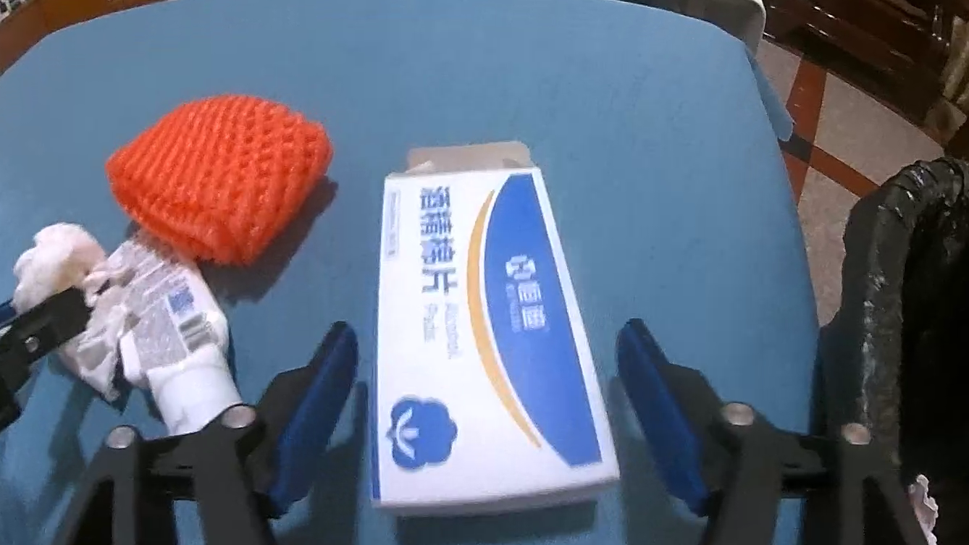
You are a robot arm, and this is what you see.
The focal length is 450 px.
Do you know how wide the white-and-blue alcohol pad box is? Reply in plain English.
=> In reality, the white-and-blue alcohol pad box is 52mm wide.
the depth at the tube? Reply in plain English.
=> The camera sees the tube at a depth of 127mm.
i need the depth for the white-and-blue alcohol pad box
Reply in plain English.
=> The camera depth at the white-and-blue alcohol pad box is 106mm.
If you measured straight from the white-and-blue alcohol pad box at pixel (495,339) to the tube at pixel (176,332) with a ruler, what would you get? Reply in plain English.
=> Going straight from the white-and-blue alcohol pad box to the tube covers 116mm.
